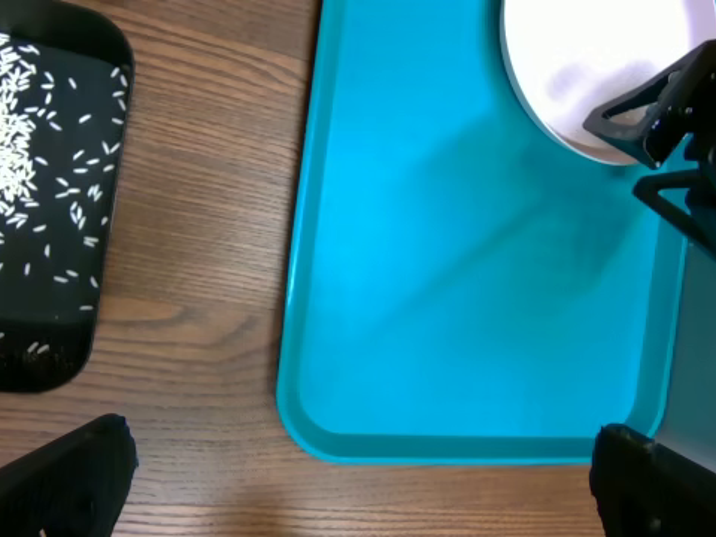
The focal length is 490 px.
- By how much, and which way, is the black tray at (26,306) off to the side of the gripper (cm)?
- 18.3 cm left, more or less.
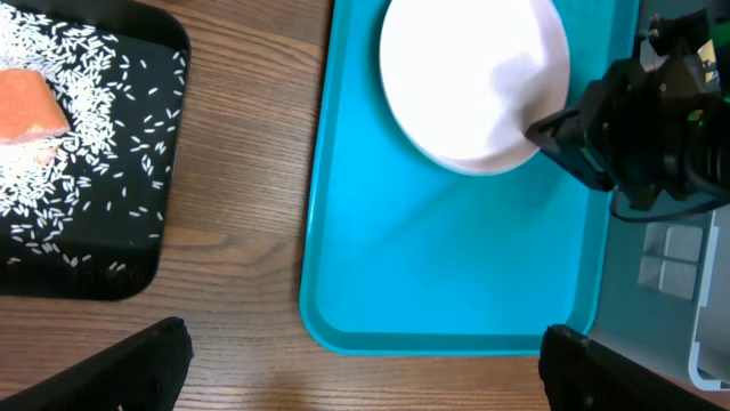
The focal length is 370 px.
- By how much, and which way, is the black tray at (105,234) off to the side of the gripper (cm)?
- 18.4 cm left, more or less.
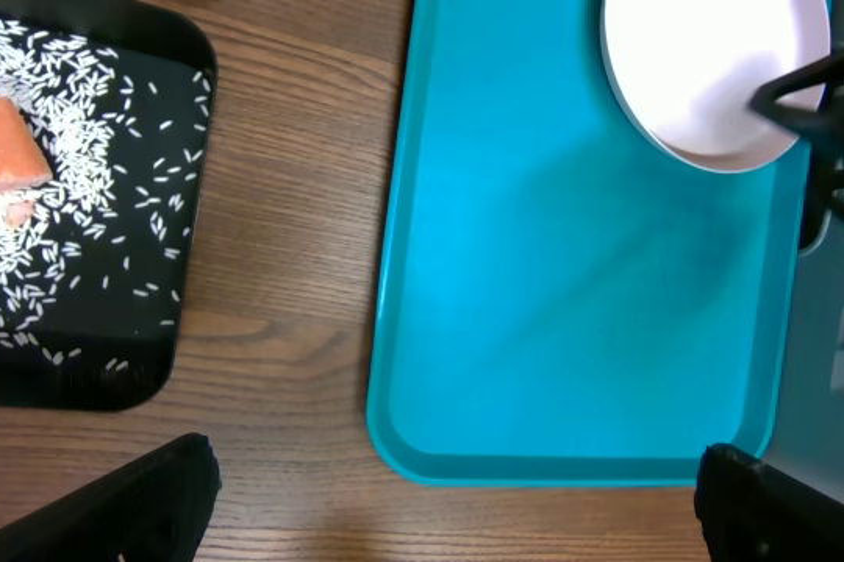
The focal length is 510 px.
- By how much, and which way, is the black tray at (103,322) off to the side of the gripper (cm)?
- 18.3 cm left, more or less.
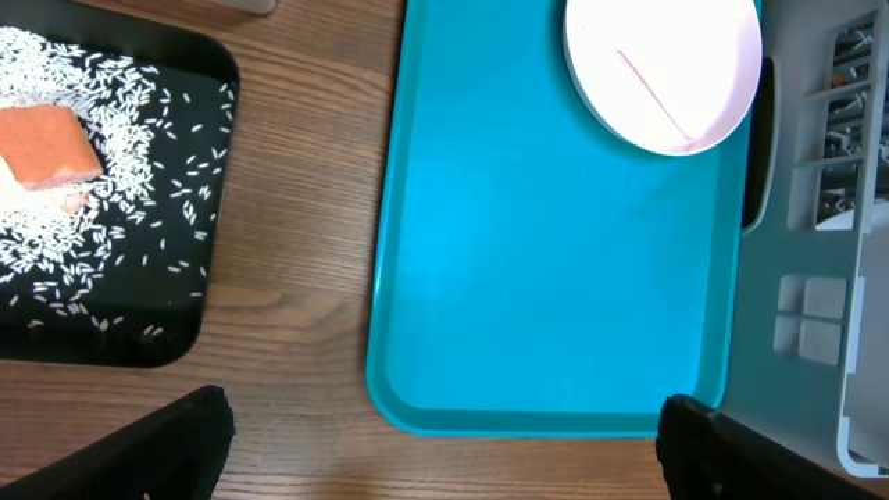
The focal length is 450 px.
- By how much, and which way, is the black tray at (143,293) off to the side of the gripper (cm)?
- 18.4 cm left, more or less.
